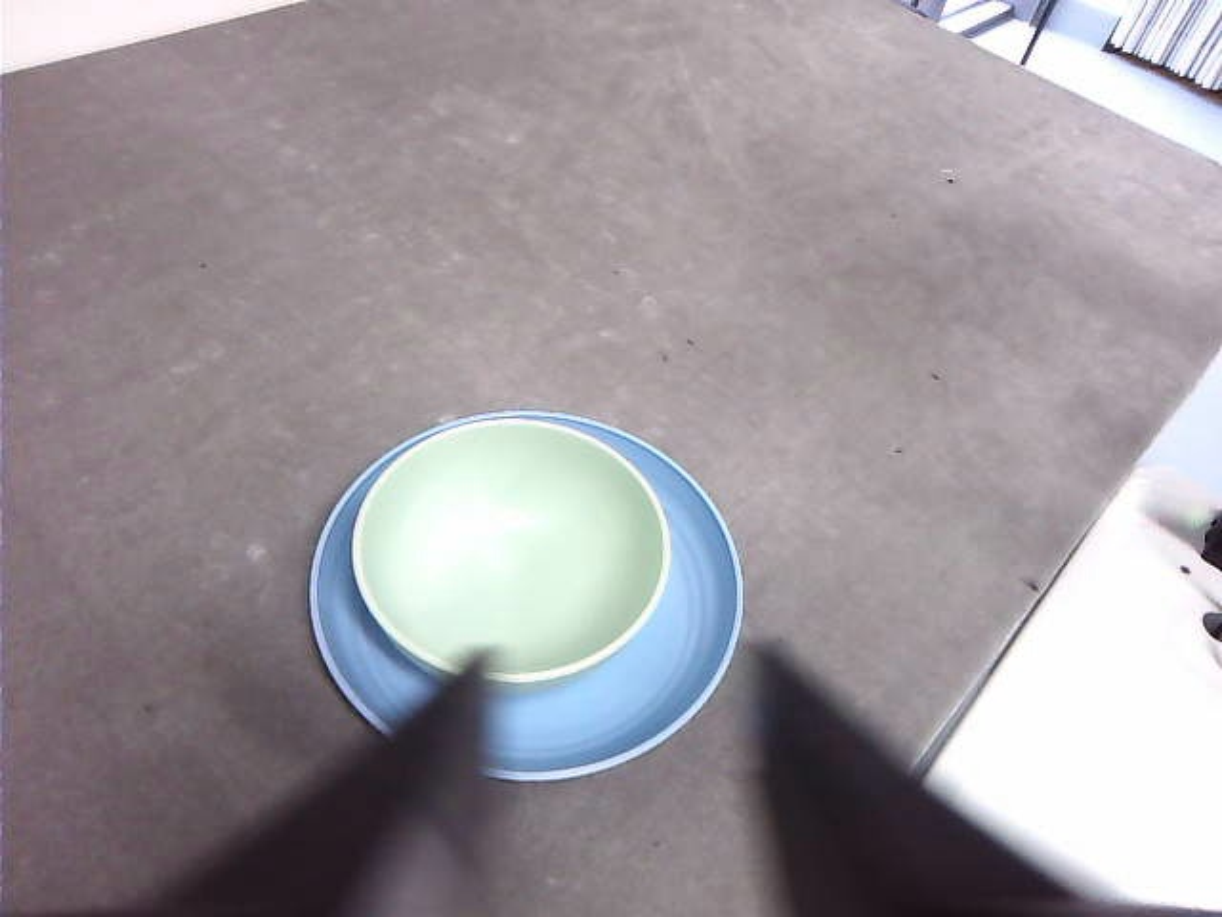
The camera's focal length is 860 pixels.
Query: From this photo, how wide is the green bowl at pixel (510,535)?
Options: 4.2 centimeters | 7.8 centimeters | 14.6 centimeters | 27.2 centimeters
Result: 14.6 centimeters
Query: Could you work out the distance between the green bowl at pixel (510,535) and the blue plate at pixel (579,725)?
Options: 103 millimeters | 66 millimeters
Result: 103 millimeters
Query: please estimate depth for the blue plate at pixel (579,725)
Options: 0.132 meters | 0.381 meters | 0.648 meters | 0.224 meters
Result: 0.381 meters
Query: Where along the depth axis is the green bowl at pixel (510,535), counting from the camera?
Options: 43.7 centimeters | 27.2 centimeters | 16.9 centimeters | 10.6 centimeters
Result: 43.7 centimeters
